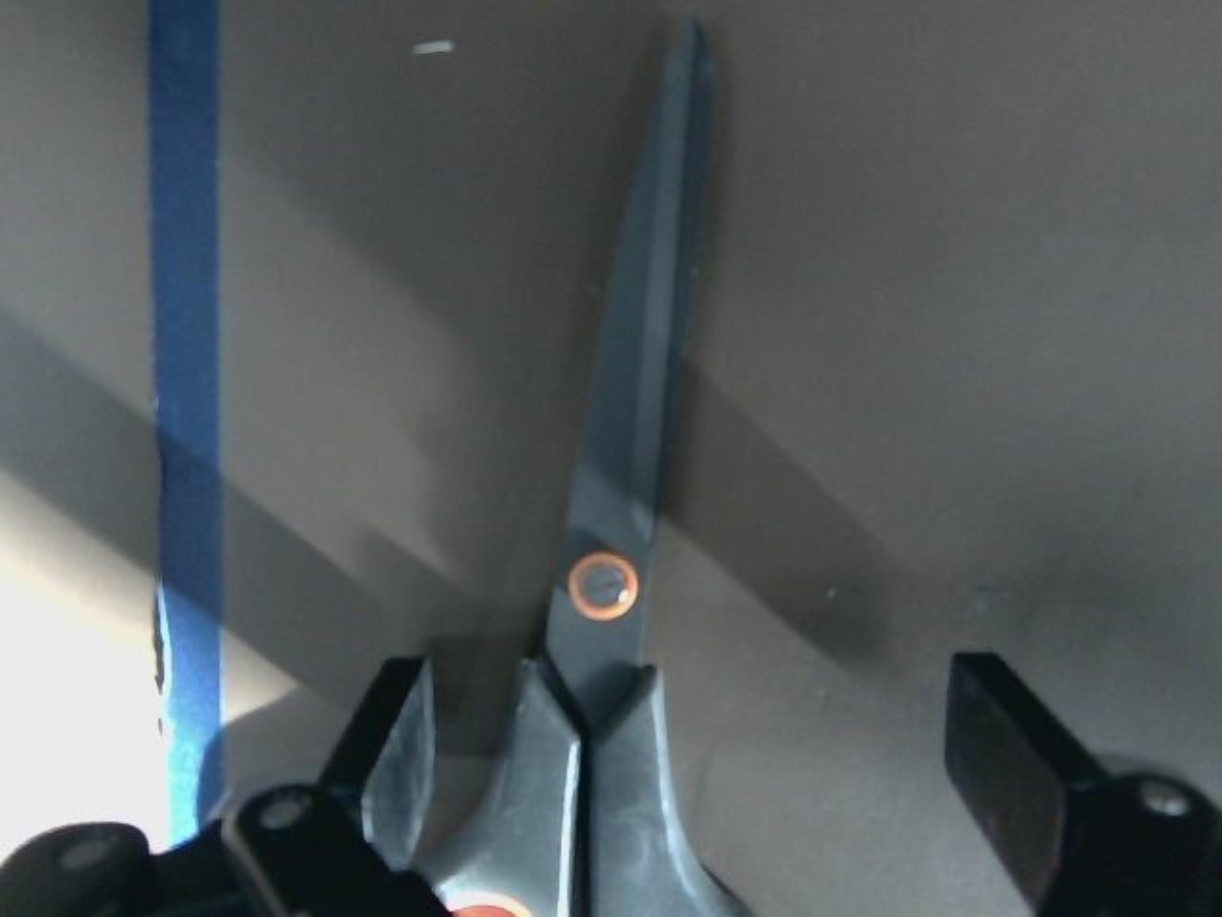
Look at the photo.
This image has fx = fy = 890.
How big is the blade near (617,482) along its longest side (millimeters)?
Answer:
102
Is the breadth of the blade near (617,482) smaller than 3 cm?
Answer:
yes
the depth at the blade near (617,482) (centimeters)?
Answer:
13.6
